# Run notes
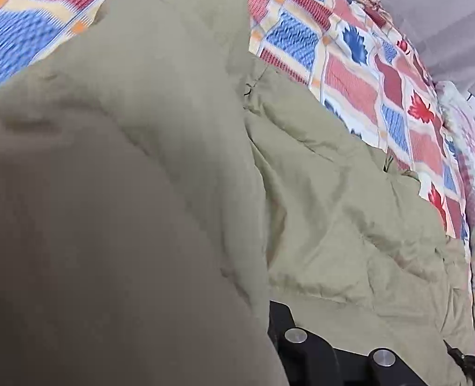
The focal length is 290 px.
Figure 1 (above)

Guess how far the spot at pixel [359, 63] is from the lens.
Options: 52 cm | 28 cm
52 cm

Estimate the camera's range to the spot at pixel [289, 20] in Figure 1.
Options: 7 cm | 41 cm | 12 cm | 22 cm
41 cm

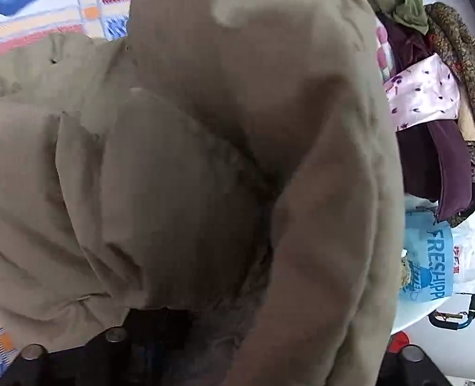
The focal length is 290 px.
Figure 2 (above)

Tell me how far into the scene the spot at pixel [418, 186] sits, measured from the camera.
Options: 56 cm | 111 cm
56 cm

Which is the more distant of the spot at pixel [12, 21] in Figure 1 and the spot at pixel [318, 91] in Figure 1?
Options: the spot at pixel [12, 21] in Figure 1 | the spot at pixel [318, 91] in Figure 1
the spot at pixel [318, 91] in Figure 1

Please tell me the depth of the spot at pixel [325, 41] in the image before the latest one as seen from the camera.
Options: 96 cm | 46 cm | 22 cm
46 cm

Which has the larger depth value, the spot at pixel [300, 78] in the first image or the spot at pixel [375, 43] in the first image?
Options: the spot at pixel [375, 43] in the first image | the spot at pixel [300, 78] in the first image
the spot at pixel [375, 43] in the first image

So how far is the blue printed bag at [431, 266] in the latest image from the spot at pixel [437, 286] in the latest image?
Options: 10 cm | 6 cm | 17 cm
10 cm

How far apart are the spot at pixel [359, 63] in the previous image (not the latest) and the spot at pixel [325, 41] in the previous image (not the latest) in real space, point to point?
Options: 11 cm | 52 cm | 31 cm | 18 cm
11 cm

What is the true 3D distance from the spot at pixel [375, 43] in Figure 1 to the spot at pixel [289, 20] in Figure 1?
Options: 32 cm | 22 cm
32 cm

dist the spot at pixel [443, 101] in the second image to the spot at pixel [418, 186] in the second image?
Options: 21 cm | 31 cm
21 cm

